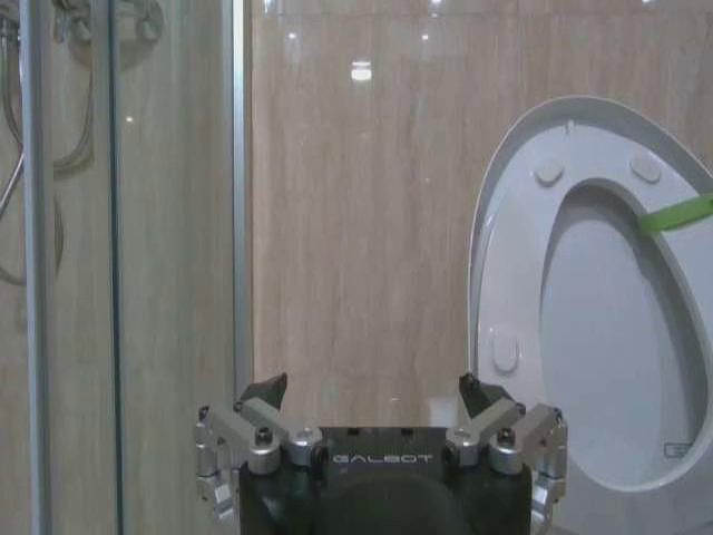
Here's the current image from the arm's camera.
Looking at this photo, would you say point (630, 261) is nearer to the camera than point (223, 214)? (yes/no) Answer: yes
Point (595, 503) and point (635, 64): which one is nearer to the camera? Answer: point (595, 503)
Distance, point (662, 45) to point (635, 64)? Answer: 62 mm
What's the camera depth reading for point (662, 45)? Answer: 766 mm
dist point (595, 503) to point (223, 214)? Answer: 649 mm
